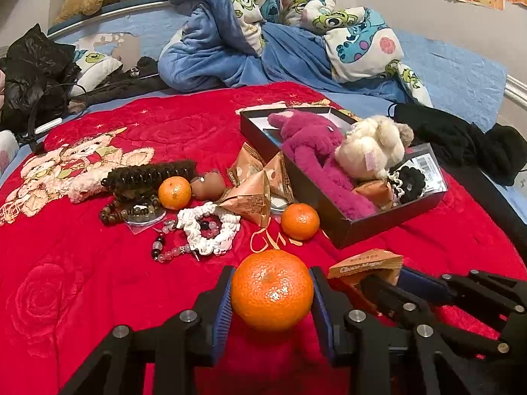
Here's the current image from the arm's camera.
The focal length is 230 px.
Suppose a leash fixed at the camera lets a toy go as far as the orange seen at (271,290) at most. Could the toy get to the pink plush bear? Format: JSON
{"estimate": "no"}
A scan reads the image's pixels row by row starting from the top. Which does it reach first, the orange seen at (271,290) or the pink plush bear? Format: JSON
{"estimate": "the pink plush bear"}
Which way, left or right in the image, would the tangerine seen at (174,191) be shoved if the orange seen at (271,290) were pushed straight into it? Format: JSON
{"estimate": "left"}
Imagine wiping the image blank with a sideways stroke beginning at the right border. Does the tangerine seen at (174,191) vanish ahead of the centre point? Format: JSON
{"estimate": "no"}
With +z pointing forward from the camera, does the orange seen at (271,290) have the greater z coordinate compared with the tangerine seen at (174,191)? Format: JSON
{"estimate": "no"}
